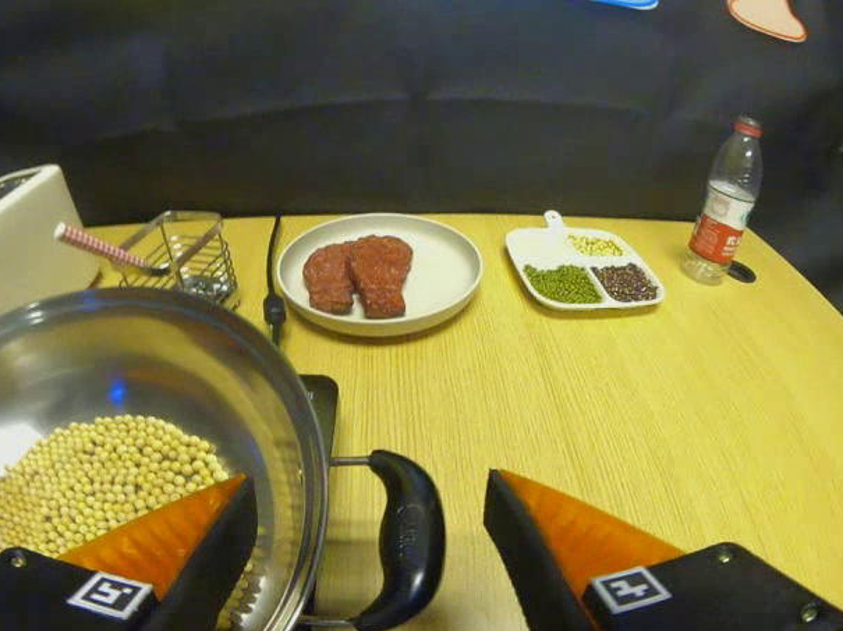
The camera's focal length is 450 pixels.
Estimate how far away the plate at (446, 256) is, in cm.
44.6
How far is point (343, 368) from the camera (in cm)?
35.8
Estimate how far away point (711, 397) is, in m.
0.289
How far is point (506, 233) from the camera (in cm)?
52.9
